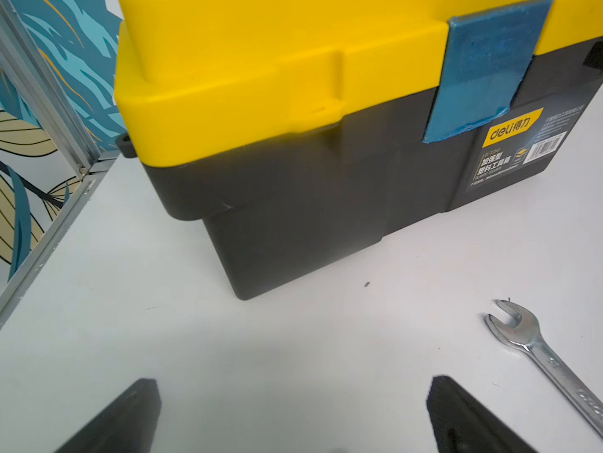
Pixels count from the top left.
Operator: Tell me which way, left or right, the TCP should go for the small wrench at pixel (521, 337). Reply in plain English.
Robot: Horizontally, the small wrench at pixel (521, 337) is offset from the gripper to the right.
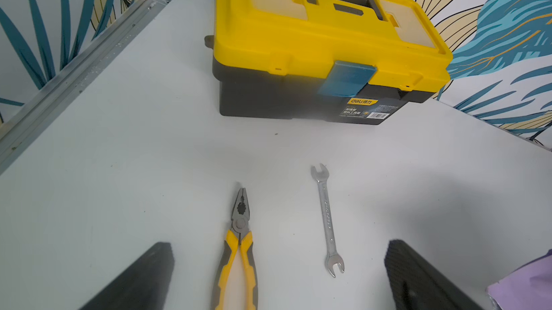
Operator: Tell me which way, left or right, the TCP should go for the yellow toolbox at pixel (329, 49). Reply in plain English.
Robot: Horizontally, the yellow toolbox at pixel (329, 49) is offset from the gripper to the right.
